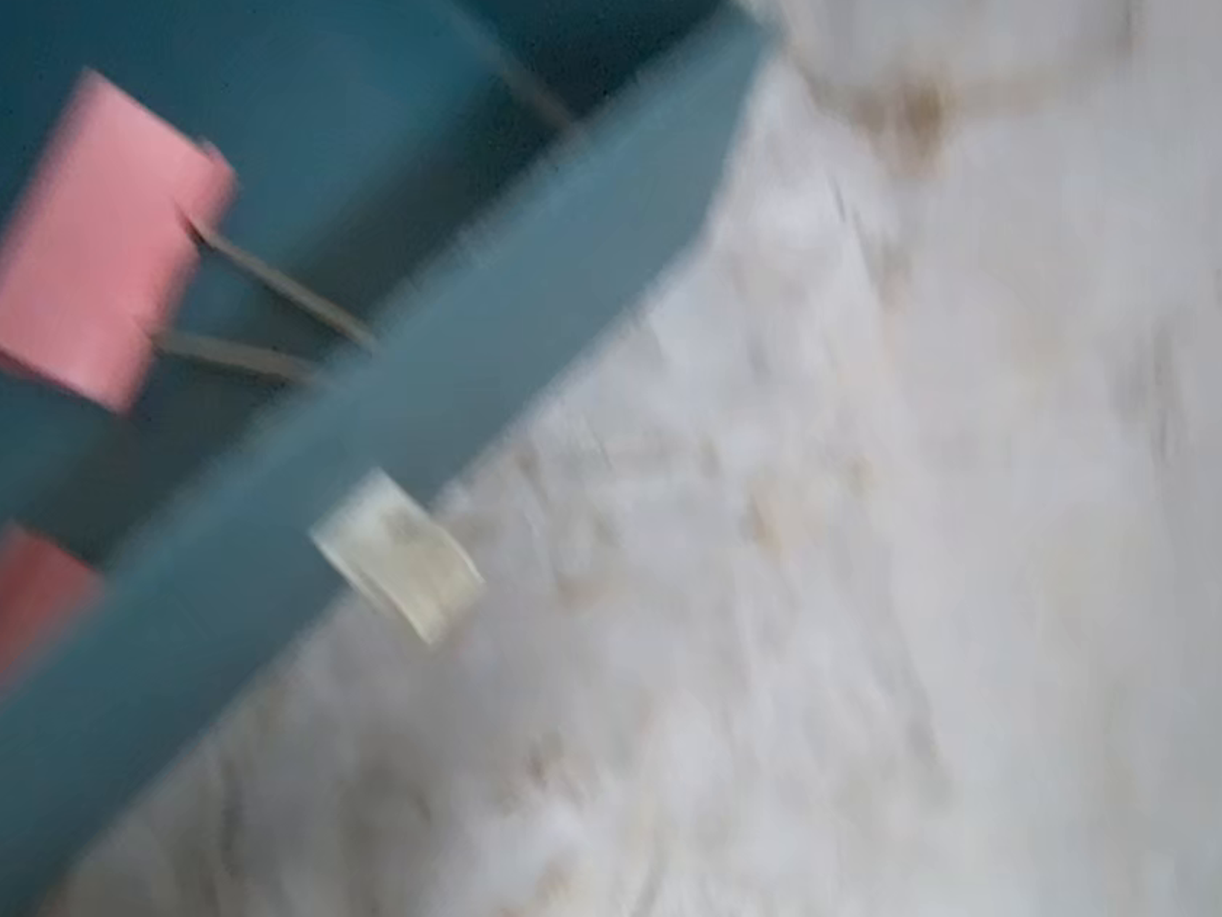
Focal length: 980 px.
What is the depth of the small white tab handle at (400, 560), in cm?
13.9
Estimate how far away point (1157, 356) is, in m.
0.205
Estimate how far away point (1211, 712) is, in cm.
18.9
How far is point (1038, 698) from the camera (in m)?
0.187
